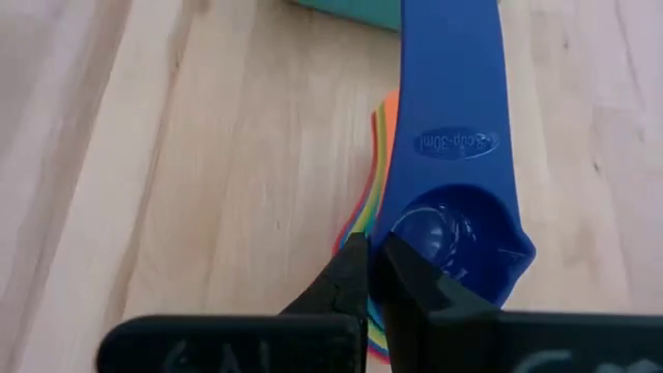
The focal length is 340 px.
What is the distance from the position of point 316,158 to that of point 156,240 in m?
0.11

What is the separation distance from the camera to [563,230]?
0.23 meters

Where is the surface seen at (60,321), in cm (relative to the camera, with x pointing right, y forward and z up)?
(-14.7, 18.0, -7.2)

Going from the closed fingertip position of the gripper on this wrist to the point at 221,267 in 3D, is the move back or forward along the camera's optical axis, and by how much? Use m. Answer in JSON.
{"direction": "forward", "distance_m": 0.087}

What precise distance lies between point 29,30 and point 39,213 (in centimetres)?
13.2

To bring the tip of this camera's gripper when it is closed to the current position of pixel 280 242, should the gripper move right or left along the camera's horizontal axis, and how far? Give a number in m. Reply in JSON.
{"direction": "left", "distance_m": 0.042}

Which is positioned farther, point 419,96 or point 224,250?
point 224,250

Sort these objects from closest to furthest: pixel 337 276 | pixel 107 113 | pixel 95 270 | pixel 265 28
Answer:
pixel 337 276
pixel 95 270
pixel 107 113
pixel 265 28

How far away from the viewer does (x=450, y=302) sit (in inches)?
2.45

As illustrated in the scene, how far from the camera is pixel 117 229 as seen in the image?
7.72 inches

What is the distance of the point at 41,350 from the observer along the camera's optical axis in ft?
0.57

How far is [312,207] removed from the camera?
212 mm

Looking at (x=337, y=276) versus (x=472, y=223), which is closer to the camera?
(x=337, y=276)

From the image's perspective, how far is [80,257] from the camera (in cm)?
19.0

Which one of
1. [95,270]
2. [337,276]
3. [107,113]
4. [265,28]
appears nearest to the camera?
[337,276]

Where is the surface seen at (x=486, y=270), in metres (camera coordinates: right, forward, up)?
(0.054, 0.117, -0.029)

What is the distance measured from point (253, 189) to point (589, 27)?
1.010 ft

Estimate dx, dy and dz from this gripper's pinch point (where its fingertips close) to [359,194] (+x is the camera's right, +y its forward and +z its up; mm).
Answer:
(7, 108, 15)

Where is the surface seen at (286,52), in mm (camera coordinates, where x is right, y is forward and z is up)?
(-33, 243, 99)

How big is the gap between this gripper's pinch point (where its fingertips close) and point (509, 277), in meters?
0.05

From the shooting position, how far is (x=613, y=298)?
0.21 metres

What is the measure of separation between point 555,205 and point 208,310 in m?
0.23

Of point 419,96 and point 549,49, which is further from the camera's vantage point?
point 549,49

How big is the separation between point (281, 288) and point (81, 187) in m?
0.14

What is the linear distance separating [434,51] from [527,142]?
0.16m

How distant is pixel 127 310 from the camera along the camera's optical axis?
0.18 m

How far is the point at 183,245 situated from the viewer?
197 millimetres
